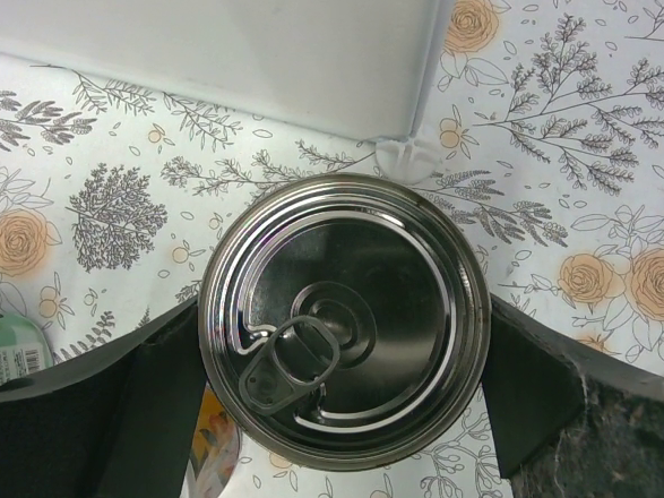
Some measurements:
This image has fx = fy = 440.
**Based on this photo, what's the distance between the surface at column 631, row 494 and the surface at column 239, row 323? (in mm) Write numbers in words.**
ninety-four millimetres

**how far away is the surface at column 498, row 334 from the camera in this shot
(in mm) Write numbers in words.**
one hundred eighteen millimetres

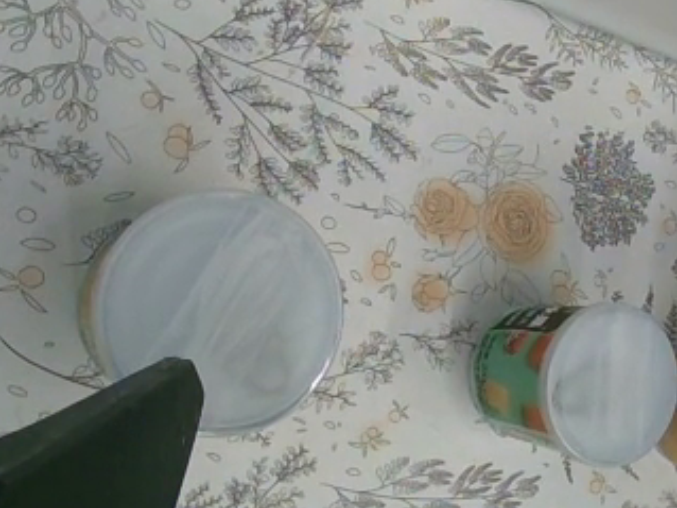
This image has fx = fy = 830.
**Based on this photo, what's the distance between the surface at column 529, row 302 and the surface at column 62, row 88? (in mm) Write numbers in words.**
two hundred twenty-two millimetres

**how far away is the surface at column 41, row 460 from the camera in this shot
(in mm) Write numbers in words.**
one hundred three millimetres

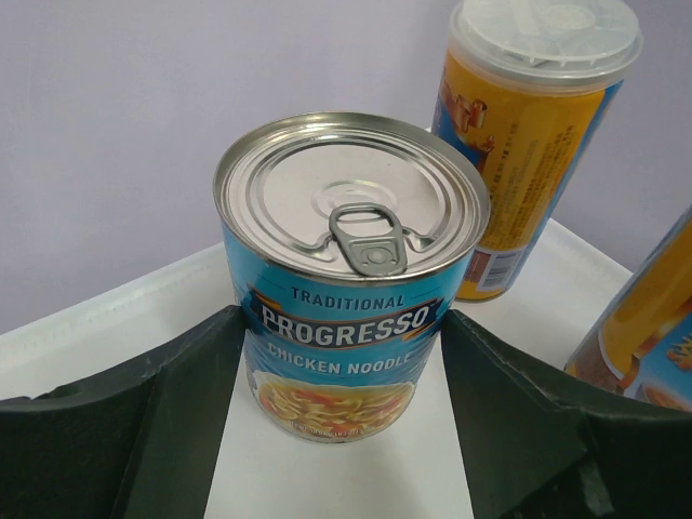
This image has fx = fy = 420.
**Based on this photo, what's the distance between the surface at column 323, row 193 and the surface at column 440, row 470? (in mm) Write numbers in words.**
one hundred twenty-six millimetres

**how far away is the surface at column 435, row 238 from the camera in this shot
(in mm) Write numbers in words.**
one hundred twenty-one millimetres

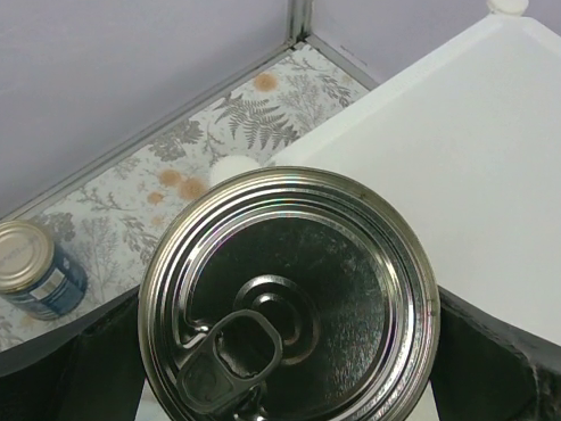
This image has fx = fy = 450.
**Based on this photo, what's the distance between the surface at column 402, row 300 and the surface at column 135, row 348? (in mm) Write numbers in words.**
seventy-one millimetres

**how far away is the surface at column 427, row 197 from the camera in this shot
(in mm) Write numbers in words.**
two hundred ninety-eight millimetres

